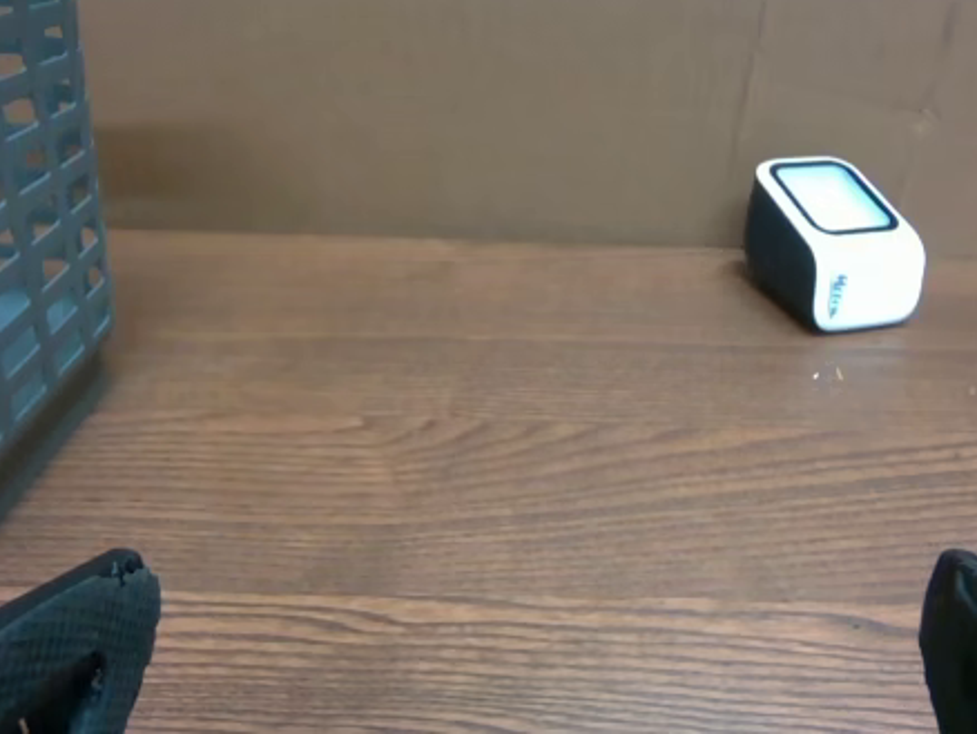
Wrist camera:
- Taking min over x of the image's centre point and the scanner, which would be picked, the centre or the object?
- The centre.
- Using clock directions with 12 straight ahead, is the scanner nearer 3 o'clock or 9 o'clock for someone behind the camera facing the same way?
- 3 o'clock.
